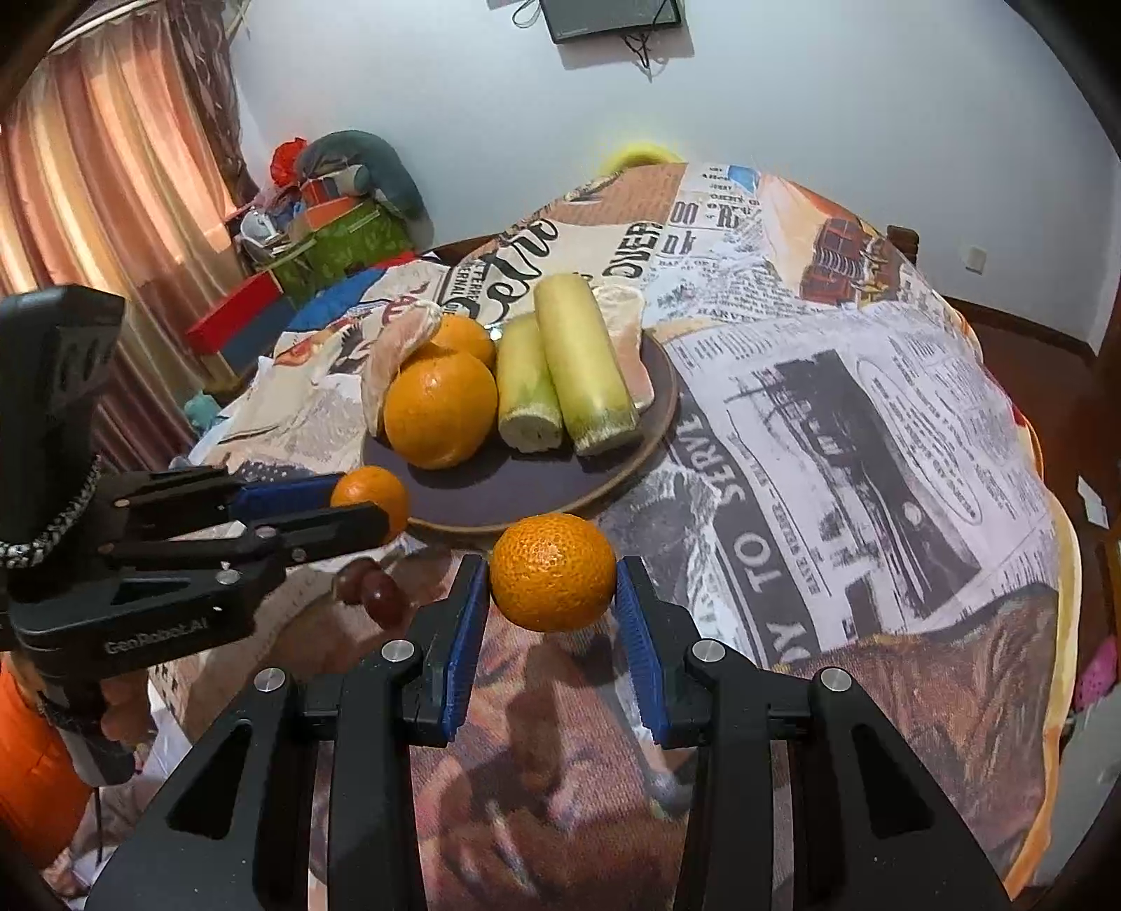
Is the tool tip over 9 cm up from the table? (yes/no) no
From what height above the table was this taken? about 15.7 cm
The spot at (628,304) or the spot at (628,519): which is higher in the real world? the spot at (628,304)
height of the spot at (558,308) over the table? about 4.9 cm
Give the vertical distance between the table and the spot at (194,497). about 8.2 cm
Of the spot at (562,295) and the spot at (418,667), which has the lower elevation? the spot at (562,295)
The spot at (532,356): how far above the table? about 2.6 cm
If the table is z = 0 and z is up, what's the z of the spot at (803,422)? about 0.0 cm
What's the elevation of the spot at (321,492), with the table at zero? about 5.1 cm
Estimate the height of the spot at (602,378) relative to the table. about 3.3 cm
